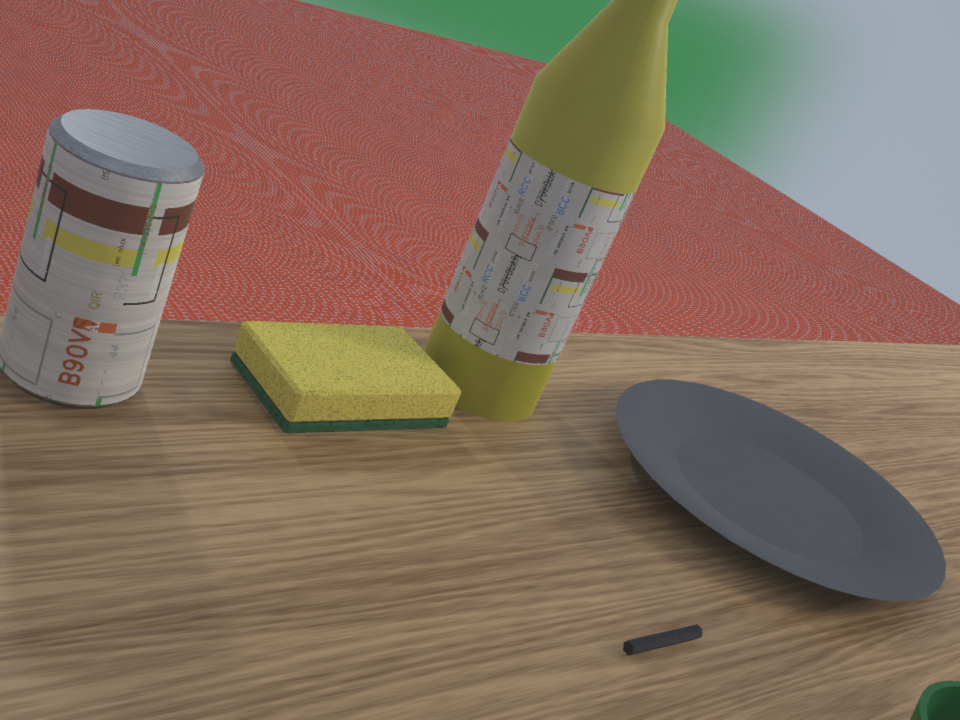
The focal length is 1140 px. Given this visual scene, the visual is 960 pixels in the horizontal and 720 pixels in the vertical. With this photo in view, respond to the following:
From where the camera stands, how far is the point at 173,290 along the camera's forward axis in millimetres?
2385

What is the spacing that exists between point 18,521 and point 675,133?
233.56 inches

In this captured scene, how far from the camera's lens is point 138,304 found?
19.79 inches

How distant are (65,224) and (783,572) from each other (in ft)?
1.369

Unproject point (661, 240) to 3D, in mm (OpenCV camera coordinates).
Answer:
(660, -435, 4153)

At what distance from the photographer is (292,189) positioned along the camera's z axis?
3171 millimetres

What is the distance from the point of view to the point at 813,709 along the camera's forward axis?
1.750ft

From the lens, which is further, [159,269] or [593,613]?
[593,613]

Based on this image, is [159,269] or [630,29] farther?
[630,29]

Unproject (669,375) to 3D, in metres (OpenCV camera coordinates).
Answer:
(0.138, 0.011, 0.832)

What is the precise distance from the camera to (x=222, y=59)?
4039 mm

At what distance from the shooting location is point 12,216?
7.874ft

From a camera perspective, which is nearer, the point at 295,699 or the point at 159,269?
the point at 295,699

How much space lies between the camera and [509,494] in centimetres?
59.9

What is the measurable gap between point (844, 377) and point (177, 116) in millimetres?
2740

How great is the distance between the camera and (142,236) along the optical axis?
48.4 cm

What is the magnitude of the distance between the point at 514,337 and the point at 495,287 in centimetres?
3.1
